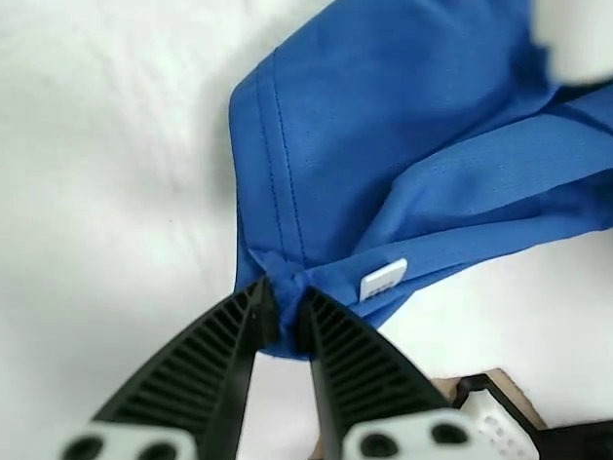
Comparing the spot at (x=146, y=108) and the spot at (x=224, y=376), the more distant object is the spot at (x=146, y=108).
Comparing the spot at (x=428, y=75) and the spot at (x=89, y=160), the more distant object is the spot at (x=89, y=160).
Comparing the blue shirt at pixel (x=403, y=115) and the spot at (x=169, y=200), the more distant object is the spot at (x=169, y=200).
Seen from the camera, the spot at (x=572, y=223) lies at a depth of 17 centimetres.
